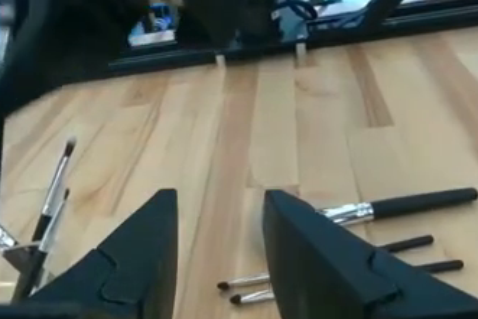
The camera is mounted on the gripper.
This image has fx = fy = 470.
Query: Which side edge, right or left, would the handle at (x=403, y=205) leave the frame through if it took the longest horizontal path out?
Result: left
Query: As the camera sees it, are both 'the gripper isn't right of the silver ferrule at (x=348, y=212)' and 'the silver ferrule isn't left of the gripper' true?
Result: yes
Query: Does a rightward nudge carry the silver ferrule away from the centre or toward the centre of the image?
Result: away from the centre
Query: To grab the handle, should the gripper head right or left in the camera's view?
Result: right
